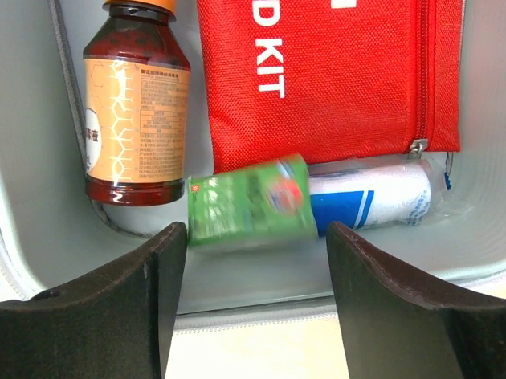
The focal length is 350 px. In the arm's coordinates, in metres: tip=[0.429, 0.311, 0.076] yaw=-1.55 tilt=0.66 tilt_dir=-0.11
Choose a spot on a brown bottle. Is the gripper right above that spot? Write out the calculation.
Brown bottle: at (136, 114)
Where the gripper would land: (256, 227)
Offset right in the image ≈ -0.048 m
Offset up in the image ≈ 0.047 m
Image right, in the arm's axes = (cos(yaw), sin(yaw)) = (cos(-1.55), sin(-1.55)) = (0.021, -1.000)
Image up, in the arm's axes = (-sin(yaw), cos(yaw)) = (1.000, 0.021)
Move = offset right × image right + offset up × image up = -0.048 × (0.021, -1.000) + 0.047 × (1.000, 0.021) = (0.046, 0.049) m
New position = tip + move = (0.429, 0.311) + (0.046, 0.049) = (0.475, 0.360) m
Distance to move = √(0.046² + 0.049²) = 0.067 m
Lined up (within 0.02 m)? 0.067 ≥ 0.02, so no
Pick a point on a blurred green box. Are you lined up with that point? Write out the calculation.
Blurred green box: at (250, 201)
Where the gripper would land: (256, 227)
Offset right in the image ≈ -0.003 m
Offset up in the image ≈ 0.010 m
Image right, in the arm's axes = (cos(yaw), sin(yaw)) = (cos(-1.55), sin(-1.55)) = (0.021, -1.000)
Image up, in the arm's axes = (-sin(yaw), cos(yaw)) = (1.000, 0.021)
Move = offset right × image right + offset up × image up = -0.003 × (0.021, -1.000) + 0.010 × (1.000, 0.021) = (0.010, 0.003) m
New position = tip + move = (0.429, 0.311) + (0.010, 0.003) = (0.439, 0.314) m
Distance to move = √(0.010² + 0.003²) = 0.010 m
Lined up (within 0.02 m)? 0.010 < 0.02, so yes
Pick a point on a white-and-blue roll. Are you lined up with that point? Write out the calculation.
White-and-blue roll: at (371, 197)
Where the gripper would land: (256, 227)
Offset right in the image ≈ 0.058 m
Offset up in the image ≈ 0.007 m
Image right, in the arm's axes = (cos(yaw), sin(yaw)) = (cos(-1.55), sin(-1.55)) = (0.021, -1.000)
Image up, in the arm's axes = (-sin(yaw), cos(yaw)) = (1.000, 0.021)
Move = offset right × image right + offset up × image up = 0.058 × (0.021, -1.000) + 0.007 × (1.000, 0.021) = (0.008, -0.058) m
New position = tip + move = (0.429, 0.311) + (0.008, -0.058) = (0.437, 0.253) m
Distance to move = √(0.008² + (-0.058)²) = 0.059 m
Lined up (within 0.02 m)? 0.059 ≥ 0.02, so no
